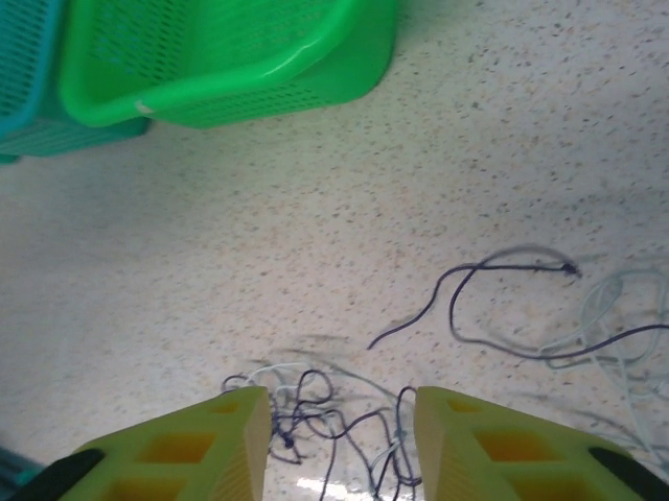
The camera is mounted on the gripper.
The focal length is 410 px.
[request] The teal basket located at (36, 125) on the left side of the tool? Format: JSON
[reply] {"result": true}
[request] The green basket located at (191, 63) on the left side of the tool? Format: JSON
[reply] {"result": true}
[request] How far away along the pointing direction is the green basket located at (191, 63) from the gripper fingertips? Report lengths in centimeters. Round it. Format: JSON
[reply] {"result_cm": 34}
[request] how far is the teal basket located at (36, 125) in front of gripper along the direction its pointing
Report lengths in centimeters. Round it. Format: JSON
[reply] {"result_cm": 27}
